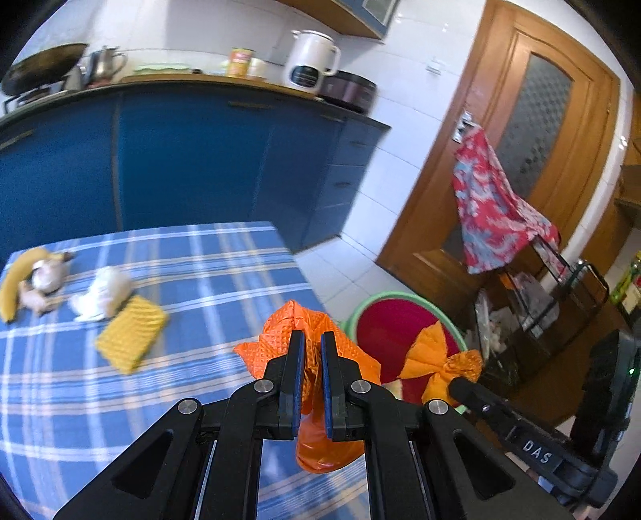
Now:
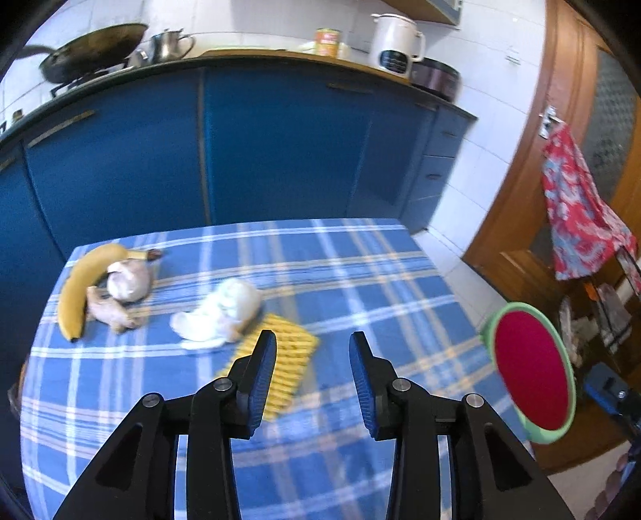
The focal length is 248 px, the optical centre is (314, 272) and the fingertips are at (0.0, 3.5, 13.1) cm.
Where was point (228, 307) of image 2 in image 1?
[103, 288]
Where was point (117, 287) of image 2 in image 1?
[39, 280]
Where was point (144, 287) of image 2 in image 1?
[58, 279]
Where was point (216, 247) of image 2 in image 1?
[112, 249]
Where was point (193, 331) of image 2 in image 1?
[82, 308]
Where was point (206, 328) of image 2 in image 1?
[91, 306]
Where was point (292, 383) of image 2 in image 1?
[142, 345]
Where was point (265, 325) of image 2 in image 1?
[131, 304]
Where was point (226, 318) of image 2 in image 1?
[103, 297]
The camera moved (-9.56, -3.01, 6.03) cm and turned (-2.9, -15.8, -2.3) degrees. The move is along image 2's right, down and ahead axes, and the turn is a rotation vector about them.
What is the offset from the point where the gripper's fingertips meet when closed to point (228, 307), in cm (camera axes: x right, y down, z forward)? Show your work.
Match in image 1: (103, 288)
Lens distortion: large, but it mostly cancels out here
With the camera's turn undone = (103, 288) rotated by (2.9, 15.8, 2.3) degrees = (200, 268)
Disparity in y = 268 - 307 = -39 px
Pixels from centre = 268 - 272 = -4 px
Depth = (focal length * move down - pixels from centre * move ahead) / disparity = (248 * (-3.01) - (-4) * 6.03) / (-39) = (-746.48 - (-24.12)) / (-39) = -722.36 / (-39) = 18.5 cm
Right of the camera ≈ -6.8 cm
Down from the camera ≈ 2.7 cm
From the fingertips = (right, down, depth) - fingertips = (-6.8, 2.7, 18.5) - (0.0, 3.5, 13.1) = (-6.8, -0.8, 5.4) cm
Would closing now pinch that exact spot? no
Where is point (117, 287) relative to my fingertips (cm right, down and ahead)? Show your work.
Match in image 1: (39, 280)
Lens distortion: too large to triangulate
Estimated depth ≈ 19.5 cm
Right of the camera ≈ -20.5 cm
Down from the camera ≈ 1.5 cm
From the fingertips = (right, down, depth) - fingertips = (-20.5, 1.5, 19.5) - (0.0, 3.5, 13.1) = (-20.5, -2.0, 6.4) cm
Would closing now pinch that exact spot? no
